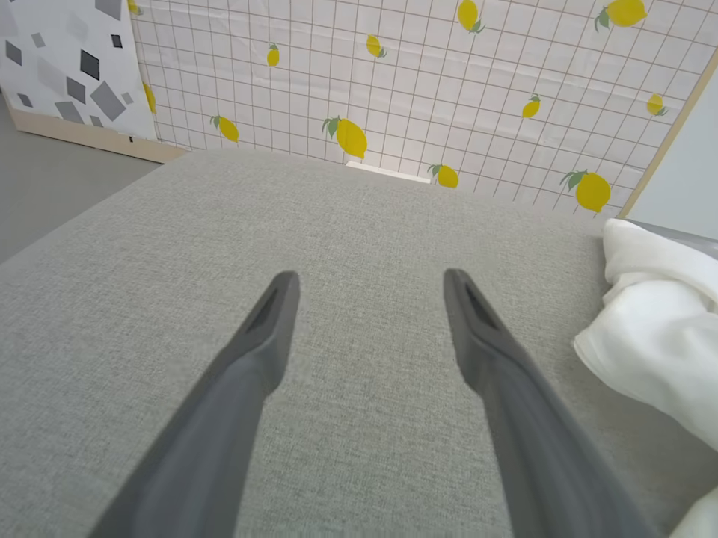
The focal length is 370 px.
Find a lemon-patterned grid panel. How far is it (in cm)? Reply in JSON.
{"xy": [402, 75], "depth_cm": 78.8}
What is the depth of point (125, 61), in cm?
90.9
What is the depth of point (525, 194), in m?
0.862
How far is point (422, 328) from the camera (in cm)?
22.8
